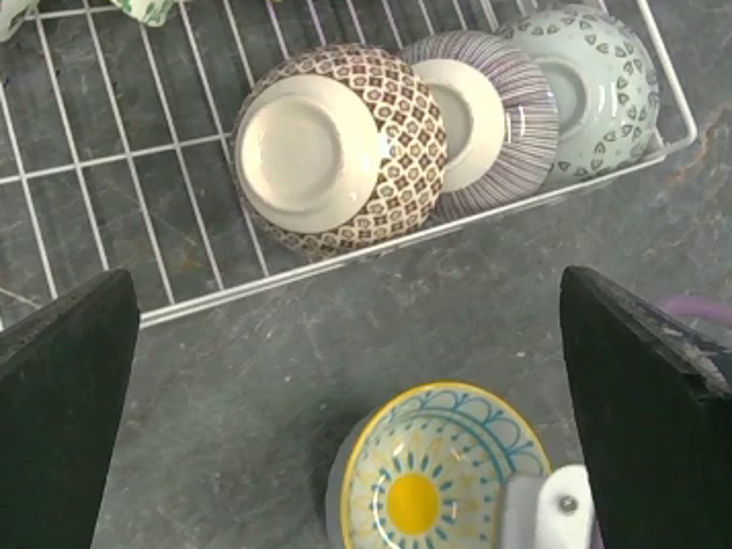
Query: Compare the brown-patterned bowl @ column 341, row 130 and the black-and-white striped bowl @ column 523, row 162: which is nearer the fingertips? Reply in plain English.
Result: Of the black-and-white striped bowl @ column 523, row 162 and the brown-patterned bowl @ column 341, row 130, the fingertips are closer to the brown-patterned bowl.
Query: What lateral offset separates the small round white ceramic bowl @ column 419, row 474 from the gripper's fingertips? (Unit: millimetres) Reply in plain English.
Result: The lateral shift required before the jaws line up with the small round white ceramic bowl @ column 419, row 474 is 37 mm to the right.
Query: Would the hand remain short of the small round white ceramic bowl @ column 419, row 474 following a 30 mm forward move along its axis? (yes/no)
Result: yes
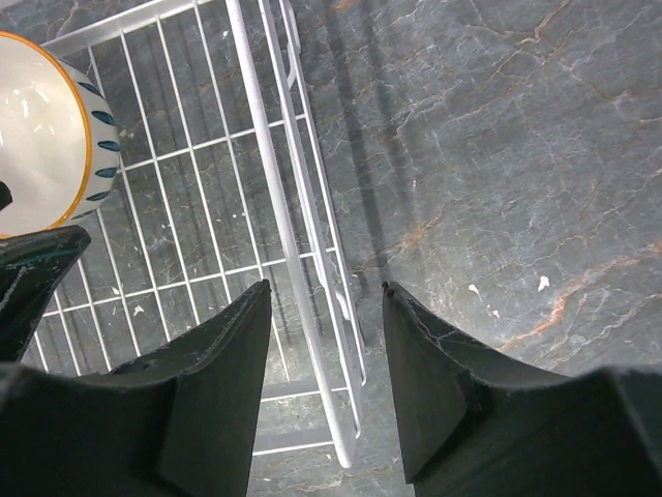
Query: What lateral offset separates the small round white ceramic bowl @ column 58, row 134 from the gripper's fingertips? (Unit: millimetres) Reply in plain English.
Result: The lateral shift required before the jaws line up with the small round white ceramic bowl is 150 mm to the left.
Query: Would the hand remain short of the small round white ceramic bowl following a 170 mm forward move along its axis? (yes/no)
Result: no
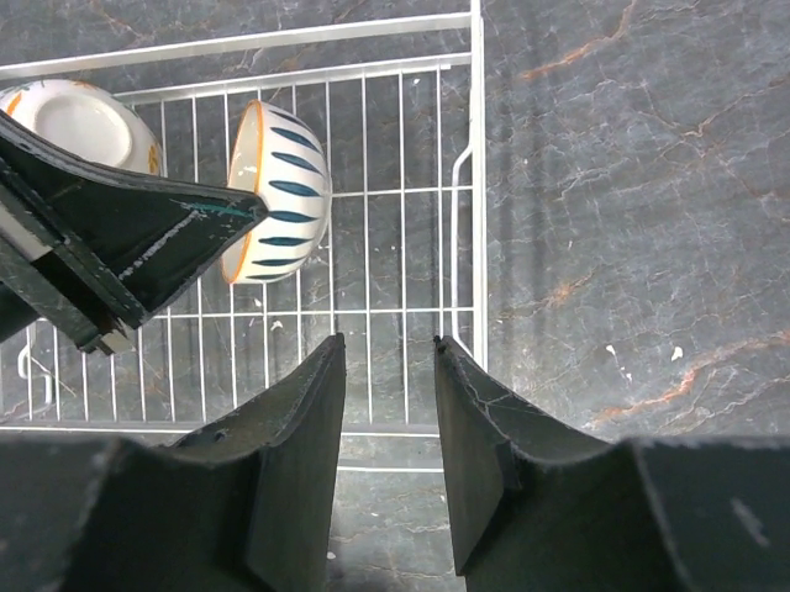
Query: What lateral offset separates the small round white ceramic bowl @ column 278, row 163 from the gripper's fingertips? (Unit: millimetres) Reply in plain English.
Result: The lateral shift required before the jaws line up with the small round white ceramic bowl @ column 278, row 163 is 59 mm to the left.
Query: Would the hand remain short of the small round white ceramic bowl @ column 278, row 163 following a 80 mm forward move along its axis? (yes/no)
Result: yes
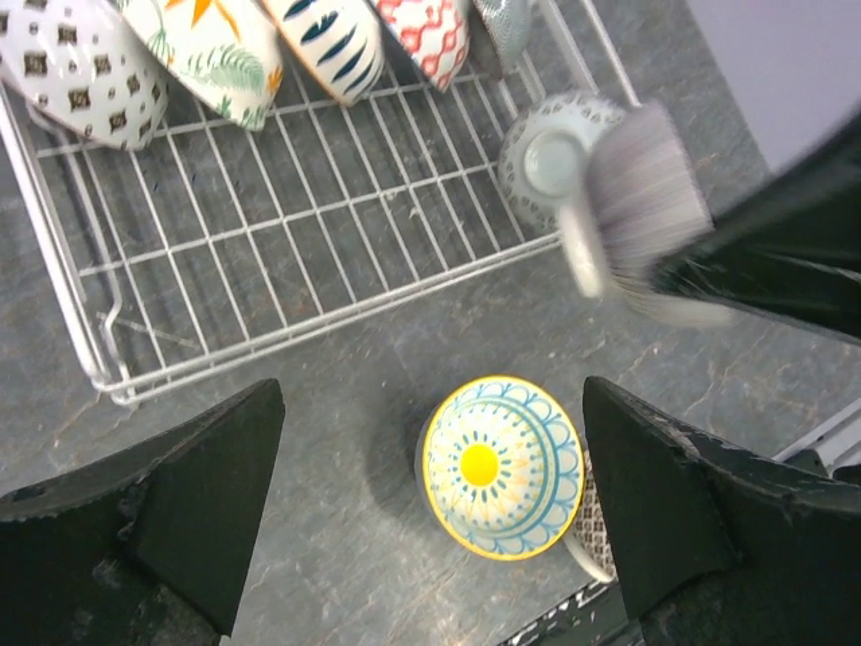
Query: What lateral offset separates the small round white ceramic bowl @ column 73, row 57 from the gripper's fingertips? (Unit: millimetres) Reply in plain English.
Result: The lateral shift required before the jaws line up with the small round white ceramic bowl @ column 73, row 57 is 186 mm to the left.
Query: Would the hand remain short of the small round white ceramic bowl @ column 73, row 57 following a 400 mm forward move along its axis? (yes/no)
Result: no
